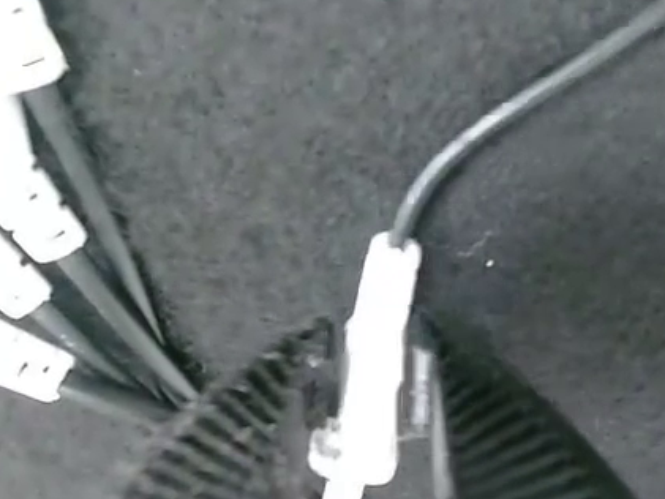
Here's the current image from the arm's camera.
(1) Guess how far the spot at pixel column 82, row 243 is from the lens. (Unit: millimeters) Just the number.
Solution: 126
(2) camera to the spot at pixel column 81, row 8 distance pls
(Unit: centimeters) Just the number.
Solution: 10.4
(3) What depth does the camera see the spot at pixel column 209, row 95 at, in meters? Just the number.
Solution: 0.108
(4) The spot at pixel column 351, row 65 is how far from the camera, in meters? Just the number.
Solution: 0.101
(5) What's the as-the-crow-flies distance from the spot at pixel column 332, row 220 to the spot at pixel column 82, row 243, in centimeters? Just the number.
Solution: 4.3
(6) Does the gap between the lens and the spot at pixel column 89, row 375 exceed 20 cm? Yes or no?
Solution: no
